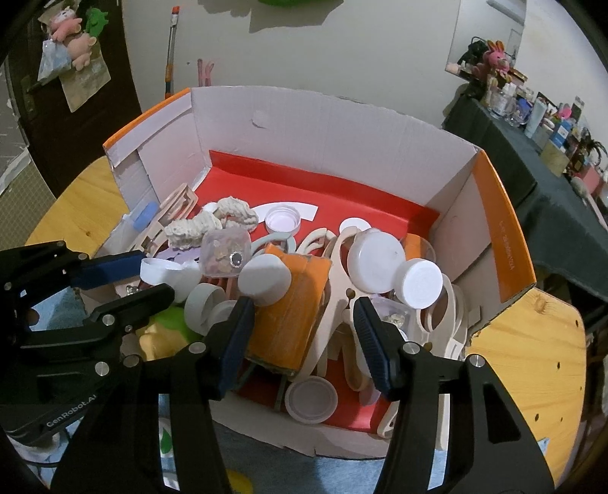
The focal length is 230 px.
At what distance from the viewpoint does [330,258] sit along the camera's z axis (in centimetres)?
14.9

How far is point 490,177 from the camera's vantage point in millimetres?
121

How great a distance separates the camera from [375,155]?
18.7cm

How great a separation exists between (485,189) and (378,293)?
0.110 m

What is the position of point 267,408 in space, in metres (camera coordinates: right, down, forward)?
(-0.022, 0.104, 0.119)

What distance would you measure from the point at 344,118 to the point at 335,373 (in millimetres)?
192

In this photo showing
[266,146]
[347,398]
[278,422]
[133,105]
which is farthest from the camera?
[133,105]

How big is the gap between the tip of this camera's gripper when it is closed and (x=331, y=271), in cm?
2.9

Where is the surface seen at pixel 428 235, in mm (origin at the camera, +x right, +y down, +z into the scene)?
(131, -7, 218)

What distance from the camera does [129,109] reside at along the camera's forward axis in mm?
1046

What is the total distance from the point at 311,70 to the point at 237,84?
14.87 inches

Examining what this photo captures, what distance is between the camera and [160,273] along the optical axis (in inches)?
4.83

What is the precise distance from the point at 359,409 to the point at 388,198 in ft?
0.602

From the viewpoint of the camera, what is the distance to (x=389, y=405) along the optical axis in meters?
0.120

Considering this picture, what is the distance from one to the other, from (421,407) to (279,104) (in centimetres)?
21.7

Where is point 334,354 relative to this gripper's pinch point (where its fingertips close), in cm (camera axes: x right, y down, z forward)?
(2.1, 3.9, 1.5)

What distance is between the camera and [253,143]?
0.710 ft

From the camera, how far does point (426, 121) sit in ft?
2.678

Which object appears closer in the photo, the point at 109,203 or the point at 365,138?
the point at 365,138

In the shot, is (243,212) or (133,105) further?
(133,105)

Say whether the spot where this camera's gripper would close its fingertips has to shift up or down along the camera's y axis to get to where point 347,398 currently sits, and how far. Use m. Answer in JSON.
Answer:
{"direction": "down", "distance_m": 0.064}

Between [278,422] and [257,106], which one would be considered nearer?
[278,422]

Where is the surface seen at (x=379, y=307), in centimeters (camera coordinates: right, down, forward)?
(4.8, 4.0, 13.5)

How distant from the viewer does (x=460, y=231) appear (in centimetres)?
15.9

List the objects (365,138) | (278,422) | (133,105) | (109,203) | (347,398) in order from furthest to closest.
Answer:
1. (133,105)
2. (109,203)
3. (365,138)
4. (347,398)
5. (278,422)

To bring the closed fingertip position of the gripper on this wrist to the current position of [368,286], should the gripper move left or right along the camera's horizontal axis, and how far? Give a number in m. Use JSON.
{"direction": "right", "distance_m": 0.040}

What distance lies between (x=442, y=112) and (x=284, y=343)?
3.514 ft
